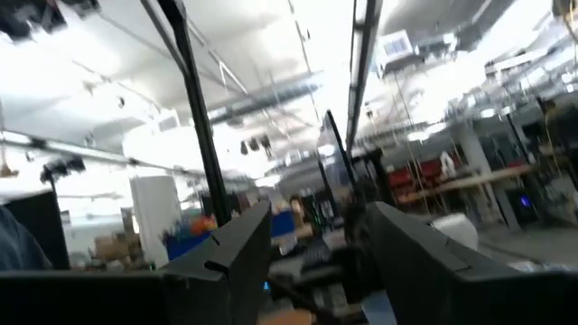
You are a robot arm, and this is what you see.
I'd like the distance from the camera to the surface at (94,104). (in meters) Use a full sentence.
The camera sees the surface at (94,104) at a depth of 3.61 m.
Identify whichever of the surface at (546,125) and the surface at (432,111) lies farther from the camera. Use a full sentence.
Between the surface at (546,125) and the surface at (432,111), the one lying at greater depth is the surface at (432,111).
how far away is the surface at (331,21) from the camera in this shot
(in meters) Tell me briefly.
The depth at the surface at (331,21) is 3.28 m.
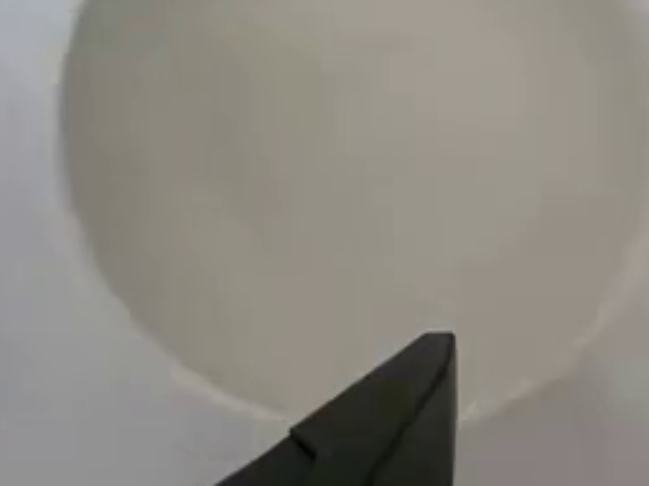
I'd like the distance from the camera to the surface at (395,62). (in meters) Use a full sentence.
The camera sees the surface at (395,62) at a depth of 0.26 m.
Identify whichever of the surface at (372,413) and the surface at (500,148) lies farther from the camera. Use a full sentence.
Between the surface at (372,413) and the surface at (500,148), the one lying at greater depth is the surface at (500,148).
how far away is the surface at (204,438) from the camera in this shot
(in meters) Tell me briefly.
The depth at the surface at (204,438) is 0.27 m.
